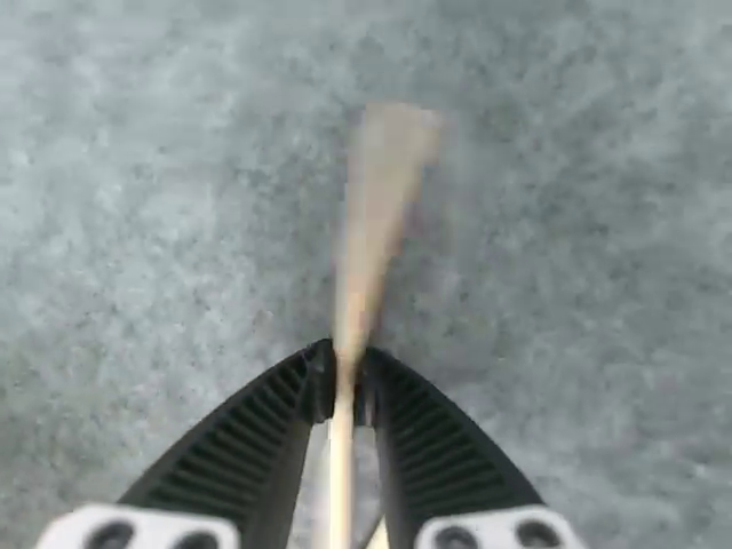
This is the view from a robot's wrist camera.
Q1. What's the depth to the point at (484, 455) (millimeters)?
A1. 90 mm.

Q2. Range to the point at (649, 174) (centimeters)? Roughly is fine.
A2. 11 cm.

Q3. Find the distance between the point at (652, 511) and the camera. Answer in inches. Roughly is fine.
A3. 4 in.

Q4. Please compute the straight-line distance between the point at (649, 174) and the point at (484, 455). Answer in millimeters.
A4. 66 mm.

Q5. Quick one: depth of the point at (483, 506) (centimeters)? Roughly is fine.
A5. 8 cm.

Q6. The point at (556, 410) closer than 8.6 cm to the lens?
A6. No.

